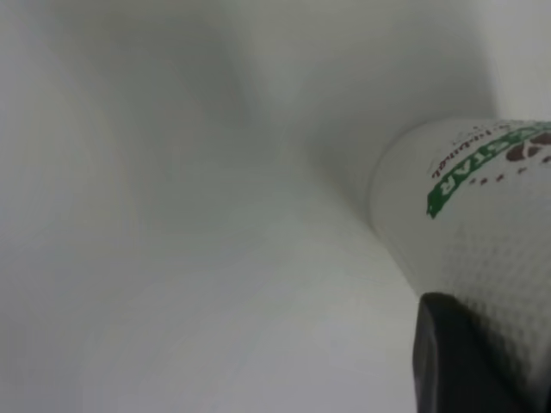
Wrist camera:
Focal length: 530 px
Weighing the spot at pixel <294, 257> against the spot at pixel <71, 18> for camera distance, the nearer is the spot at pixel <71, 18>.
The z-distance from the camera to the spot at pixel <249, 136> is 21 cm.
Ranking the spot at pixel <293, 261> and the spot at pixel <23, 171> by depth, the farther comes out as the spot at pixel <293, 261>.
distance from the spot at pixel <71, 18> to the spot at pixel <133, 100> is roughly 3 cm
The Euclidean distance from the spot at pixel <294, 257> to the spot at pixel <350, 27> measures 10 cm.
